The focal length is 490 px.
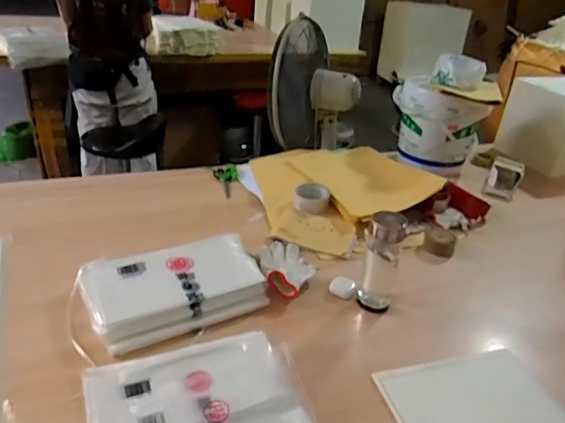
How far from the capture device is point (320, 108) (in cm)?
153.3

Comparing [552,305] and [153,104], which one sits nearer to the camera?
[552,305]

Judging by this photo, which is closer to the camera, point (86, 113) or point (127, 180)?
point (127, 180)

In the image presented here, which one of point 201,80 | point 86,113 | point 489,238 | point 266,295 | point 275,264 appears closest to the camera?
point 266,295

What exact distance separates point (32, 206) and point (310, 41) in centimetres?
90.7

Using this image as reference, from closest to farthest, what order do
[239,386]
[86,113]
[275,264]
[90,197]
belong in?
[239,386] < [275,264] < [90,197] < [86,113]

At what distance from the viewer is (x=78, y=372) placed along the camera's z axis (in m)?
0.745

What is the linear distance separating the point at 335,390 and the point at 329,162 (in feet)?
2.518

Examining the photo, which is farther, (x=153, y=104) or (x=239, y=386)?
(x=153, y=104)

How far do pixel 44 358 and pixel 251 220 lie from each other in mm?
553

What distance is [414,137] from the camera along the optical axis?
1410 millimetres

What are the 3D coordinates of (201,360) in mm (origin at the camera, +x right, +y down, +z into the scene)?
(-129, 236, 777)

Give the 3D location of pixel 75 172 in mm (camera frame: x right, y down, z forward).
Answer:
(-1107, -210, 2634)

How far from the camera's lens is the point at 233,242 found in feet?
3.222

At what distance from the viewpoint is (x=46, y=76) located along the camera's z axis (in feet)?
7.689

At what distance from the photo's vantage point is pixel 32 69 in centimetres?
230.4

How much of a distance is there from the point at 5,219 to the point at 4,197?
125mm

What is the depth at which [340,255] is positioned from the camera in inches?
41.71

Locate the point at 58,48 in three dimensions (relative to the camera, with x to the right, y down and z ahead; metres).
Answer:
(-1.016, -0.739, 2.239)

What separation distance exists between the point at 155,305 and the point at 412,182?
72.2 cm

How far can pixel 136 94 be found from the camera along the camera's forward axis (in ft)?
7.266

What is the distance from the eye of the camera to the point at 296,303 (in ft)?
2.986

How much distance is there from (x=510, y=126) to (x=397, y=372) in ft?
3.595
